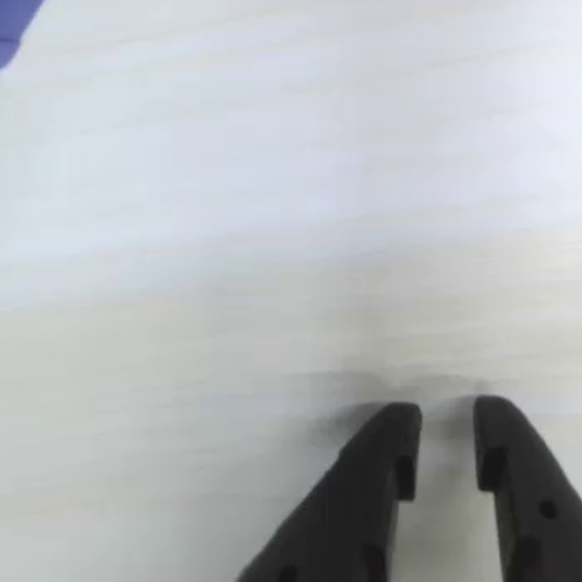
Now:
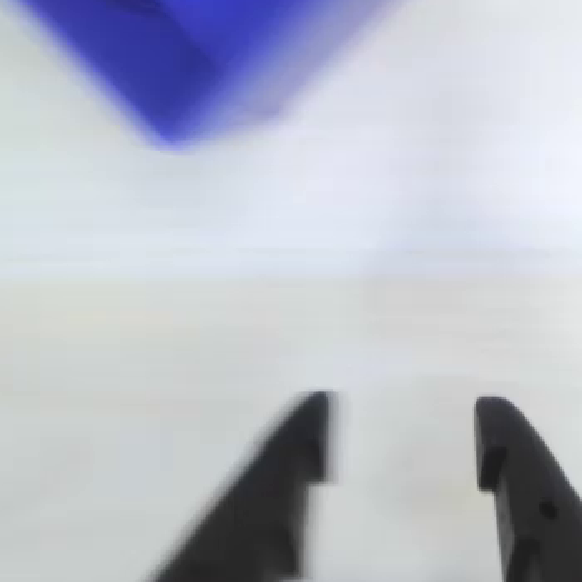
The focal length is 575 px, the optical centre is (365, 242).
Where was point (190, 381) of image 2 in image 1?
[3, 374]
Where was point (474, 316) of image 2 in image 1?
[382, 220]
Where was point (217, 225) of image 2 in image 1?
out of view
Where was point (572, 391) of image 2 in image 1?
[530, 301]
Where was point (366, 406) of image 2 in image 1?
[252, 368]
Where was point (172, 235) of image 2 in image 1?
out of view
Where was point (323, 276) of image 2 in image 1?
[162, 198]
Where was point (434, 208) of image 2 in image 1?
[303, 74]
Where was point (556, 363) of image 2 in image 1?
[503, 266]
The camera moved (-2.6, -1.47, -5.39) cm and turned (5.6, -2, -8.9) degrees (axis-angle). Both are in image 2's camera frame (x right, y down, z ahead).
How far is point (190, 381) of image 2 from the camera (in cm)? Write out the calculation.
Match in image 1: (3, 374)
Lens distortion: small
Without the rotation = (3, 374) rotated by (-5.6, 2, 8.9) degrees = (2, 374)
Disparity in x = 2 - 190 = -188 px
Pixels from centre = 2 - 365 = -363 px
Depth = (focal length × move right - pixels from centre × move ahead) / disparity = (575 × (-2.6) - (-363) × (-5.39)) / (-188) = (-1495 - 1956.57) / (-188) = -3451.57 / (-188) = 18.4 cm
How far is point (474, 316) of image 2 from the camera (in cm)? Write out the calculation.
Match in image 1: (382, 220)
Lens distortion: small
Without the rotation = (382, 220) rotated by (-5.6, 2, 8.9) degrees = (401, 281)
Disparity in x = 401 - 474 = -73 px
Pixels from centre = 401 - 365 = 36 px
Depth = (focal length × move right - pixels from centre × move ahead) / disparity = (575 × (-2.6) - 36 × (-5.39)) / (-73) = (-1495 - (-194.04)) / (-73) = -1300.96 / (-73) = 17.8 cm
